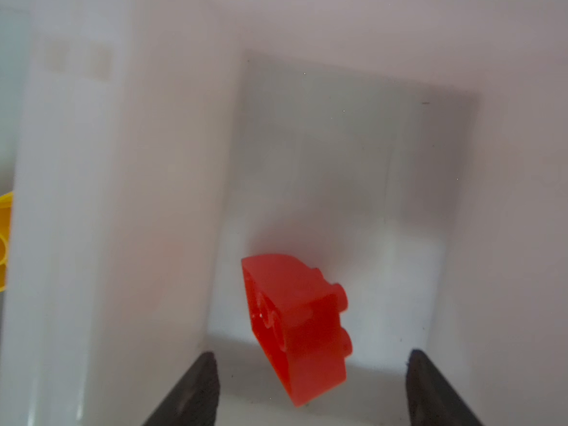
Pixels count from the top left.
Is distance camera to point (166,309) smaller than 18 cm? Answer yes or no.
Yes
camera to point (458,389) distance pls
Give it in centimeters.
11.0 cm
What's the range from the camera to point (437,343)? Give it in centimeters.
13.3 cm
